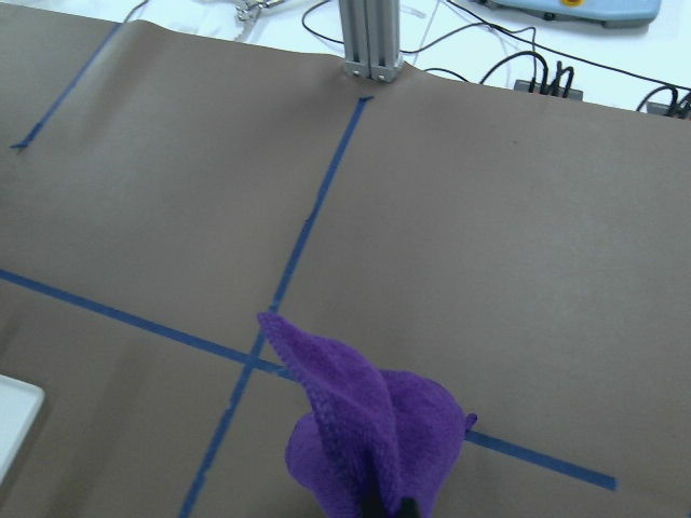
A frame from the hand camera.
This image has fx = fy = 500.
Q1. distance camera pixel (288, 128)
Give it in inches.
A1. 23.7 inches.

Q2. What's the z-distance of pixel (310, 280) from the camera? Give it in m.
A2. 0.505 metres.

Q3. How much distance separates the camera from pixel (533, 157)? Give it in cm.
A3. 54.7 centimetres.

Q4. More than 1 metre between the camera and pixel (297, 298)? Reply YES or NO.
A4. NO.

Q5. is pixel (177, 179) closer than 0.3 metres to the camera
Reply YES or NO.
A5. NO.

